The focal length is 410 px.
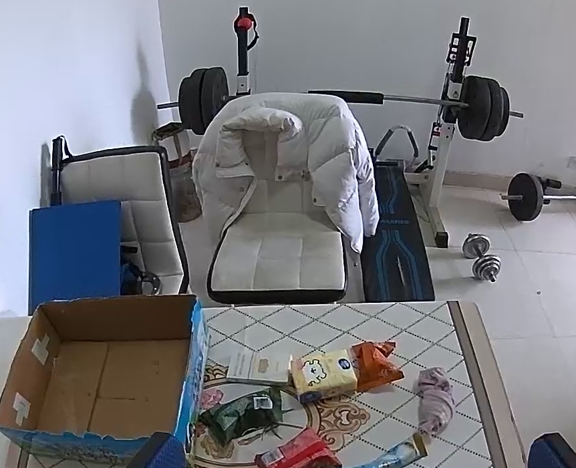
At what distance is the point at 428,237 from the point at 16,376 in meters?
1.84

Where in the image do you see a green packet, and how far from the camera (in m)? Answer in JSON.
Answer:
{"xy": [240, 416], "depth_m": 0.544}

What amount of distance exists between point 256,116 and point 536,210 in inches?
63.04

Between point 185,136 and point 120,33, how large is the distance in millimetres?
648

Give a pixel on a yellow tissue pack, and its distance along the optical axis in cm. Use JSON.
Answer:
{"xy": [323, 376], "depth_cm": 57.9}

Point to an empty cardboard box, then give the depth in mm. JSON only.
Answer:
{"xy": [106, 372], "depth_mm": 645}

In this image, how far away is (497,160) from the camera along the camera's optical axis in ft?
7.33

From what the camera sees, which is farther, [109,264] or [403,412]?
[109,264]

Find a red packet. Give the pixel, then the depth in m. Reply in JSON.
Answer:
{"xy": [297, 459], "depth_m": 0.491}

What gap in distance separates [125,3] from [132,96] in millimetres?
442

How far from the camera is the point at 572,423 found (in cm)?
112.3

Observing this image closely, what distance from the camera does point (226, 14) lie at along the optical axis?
1.86 metres

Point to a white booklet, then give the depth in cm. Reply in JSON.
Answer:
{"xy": [256, 366], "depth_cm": 63.1}

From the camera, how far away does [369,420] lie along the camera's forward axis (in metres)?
0.56

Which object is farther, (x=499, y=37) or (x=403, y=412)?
(x=499, y=37)

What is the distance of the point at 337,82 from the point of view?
205.2 centimetres

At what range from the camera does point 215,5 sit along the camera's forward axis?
183.1cm

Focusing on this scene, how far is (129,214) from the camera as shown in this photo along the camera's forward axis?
116.7 centimetres

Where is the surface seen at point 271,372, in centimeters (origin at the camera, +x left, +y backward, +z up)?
(2.9, -62.2, -21.4)

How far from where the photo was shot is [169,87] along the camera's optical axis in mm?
2109

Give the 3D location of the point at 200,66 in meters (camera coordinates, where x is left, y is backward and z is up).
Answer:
(0.485, -2.036, 0.898)

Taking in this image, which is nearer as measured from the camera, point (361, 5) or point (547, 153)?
point (361, 5)

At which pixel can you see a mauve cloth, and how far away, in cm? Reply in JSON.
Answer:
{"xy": [435, 399], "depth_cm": 54.0}
